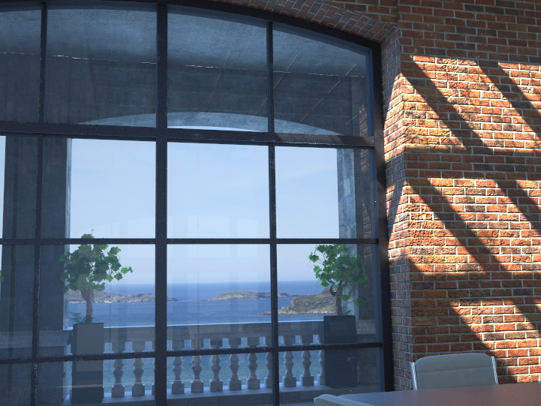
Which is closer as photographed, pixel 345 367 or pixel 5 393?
pixel 5 393

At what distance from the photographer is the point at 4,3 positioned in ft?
16.4

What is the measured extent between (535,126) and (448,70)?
0.87 metres

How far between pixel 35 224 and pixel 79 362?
103cm

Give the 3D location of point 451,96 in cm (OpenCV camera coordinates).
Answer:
(143, -84, 521)

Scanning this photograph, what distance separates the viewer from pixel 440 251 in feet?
16.4

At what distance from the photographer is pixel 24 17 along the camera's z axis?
16.7 feet

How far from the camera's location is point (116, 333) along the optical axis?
4890 millimetres

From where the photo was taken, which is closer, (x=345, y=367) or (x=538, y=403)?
(x=538, y=403)

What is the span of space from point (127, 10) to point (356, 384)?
343 cm

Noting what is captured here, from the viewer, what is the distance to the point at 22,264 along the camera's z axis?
15.8ft

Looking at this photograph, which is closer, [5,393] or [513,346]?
[5,393]

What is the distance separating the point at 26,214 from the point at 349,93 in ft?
8.84

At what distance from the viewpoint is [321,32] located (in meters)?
5.48

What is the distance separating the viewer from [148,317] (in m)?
4.95

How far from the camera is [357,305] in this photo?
5.31 m

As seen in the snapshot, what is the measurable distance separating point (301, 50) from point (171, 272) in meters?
2.10

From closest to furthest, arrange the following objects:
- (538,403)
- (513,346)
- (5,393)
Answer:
(538,403) < (5,393) < (513,346)

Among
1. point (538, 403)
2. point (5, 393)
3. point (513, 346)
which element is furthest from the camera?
point (513, 346)

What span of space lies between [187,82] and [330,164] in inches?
51.8

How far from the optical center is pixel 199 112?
5260 mm

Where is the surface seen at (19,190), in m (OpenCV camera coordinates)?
(-1.81, -0.09, 4.90)

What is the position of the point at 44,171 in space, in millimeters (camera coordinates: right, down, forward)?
(-1644, -229, 4952)
